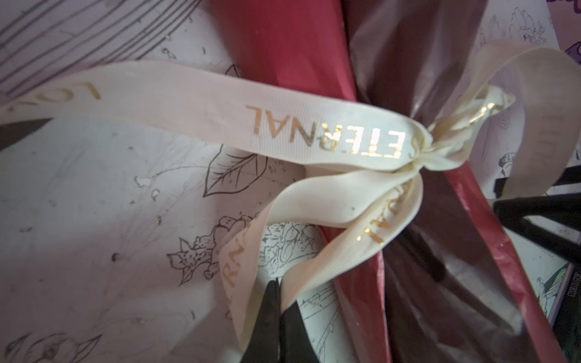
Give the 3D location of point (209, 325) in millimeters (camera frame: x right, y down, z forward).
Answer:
(-32, 64, 94)

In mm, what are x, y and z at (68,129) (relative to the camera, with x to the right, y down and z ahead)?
(-81, -17, 79)

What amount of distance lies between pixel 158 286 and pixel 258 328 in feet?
0.159

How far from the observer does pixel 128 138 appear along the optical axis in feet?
0.282

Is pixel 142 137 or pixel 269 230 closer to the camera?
pixel 142 137

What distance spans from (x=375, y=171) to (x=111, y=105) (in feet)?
0.358

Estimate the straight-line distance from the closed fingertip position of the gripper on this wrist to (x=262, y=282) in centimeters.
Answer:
1.4

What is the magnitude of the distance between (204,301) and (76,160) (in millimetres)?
76

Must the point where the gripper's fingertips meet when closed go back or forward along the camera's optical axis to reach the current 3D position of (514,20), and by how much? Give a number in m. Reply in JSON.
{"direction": "forward", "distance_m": 0.176}

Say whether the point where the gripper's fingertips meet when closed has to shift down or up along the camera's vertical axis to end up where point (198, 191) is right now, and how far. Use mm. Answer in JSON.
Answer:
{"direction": "up", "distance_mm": 45}

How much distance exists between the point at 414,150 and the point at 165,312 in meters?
0.119

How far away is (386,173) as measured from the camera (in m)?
0.080

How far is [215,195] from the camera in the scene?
0.099 meters

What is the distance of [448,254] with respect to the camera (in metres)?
0.087

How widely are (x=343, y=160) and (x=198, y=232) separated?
0.071m

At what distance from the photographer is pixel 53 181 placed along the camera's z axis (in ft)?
0.250

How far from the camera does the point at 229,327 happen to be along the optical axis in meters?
0.097

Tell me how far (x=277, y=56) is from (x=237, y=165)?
0.050 metres

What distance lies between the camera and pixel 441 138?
81 millimetres

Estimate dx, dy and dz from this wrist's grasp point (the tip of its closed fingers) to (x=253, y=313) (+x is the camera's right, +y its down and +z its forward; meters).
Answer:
(-0.012, 0.010, 0.004)

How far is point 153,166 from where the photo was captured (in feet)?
0.293

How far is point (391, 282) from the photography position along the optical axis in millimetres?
93

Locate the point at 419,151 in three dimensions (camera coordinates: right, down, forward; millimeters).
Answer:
(54, -9, 78)
